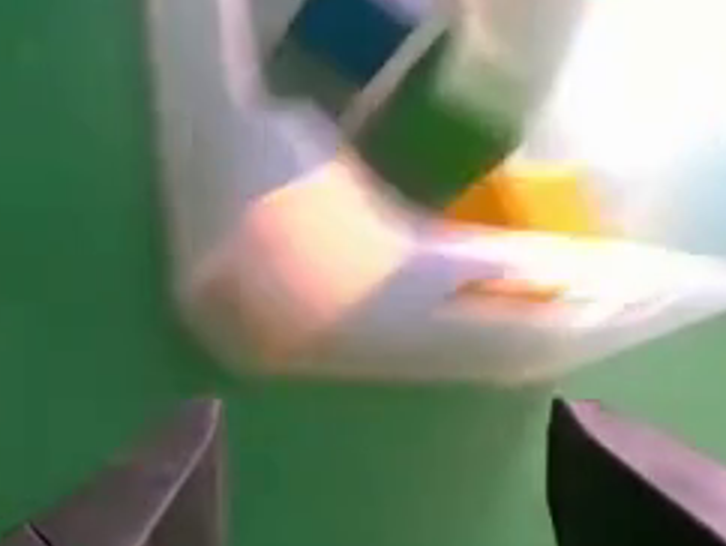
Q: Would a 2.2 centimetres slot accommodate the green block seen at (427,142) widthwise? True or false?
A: false
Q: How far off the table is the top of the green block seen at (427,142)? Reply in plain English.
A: Its top is 3.6 centimetres up.
